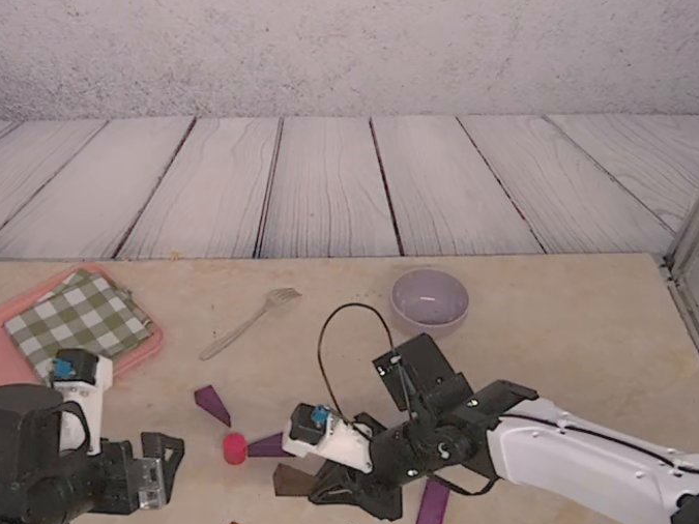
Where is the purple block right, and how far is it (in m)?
(432, 515), 0.949 m
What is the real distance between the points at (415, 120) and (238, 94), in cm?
24.8
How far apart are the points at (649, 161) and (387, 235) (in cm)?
39.1
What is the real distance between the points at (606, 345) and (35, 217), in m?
0.875
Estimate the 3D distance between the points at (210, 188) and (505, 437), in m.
0.673
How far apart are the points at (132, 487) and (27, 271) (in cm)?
65.7
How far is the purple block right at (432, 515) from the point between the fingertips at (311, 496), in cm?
18.0
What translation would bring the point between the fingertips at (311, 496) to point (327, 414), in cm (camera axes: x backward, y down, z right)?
9.5, -10.2, 1.1
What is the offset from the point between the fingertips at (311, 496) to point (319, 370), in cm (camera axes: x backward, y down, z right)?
9.3, -14.5, 0.3
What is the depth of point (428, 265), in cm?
123.9
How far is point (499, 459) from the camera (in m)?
0.642
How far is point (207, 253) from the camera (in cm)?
126.7
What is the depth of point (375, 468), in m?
0.782
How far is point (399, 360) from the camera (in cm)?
74.3
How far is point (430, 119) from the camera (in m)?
1.086
